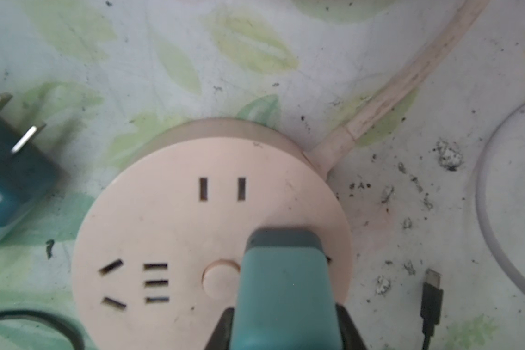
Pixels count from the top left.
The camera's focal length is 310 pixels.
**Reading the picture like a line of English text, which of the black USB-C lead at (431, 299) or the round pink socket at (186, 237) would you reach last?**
the black USB-C lead

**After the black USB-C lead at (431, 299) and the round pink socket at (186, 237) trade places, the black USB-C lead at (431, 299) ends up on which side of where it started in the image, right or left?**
left

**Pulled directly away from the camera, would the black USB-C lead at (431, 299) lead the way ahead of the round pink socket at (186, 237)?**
yes

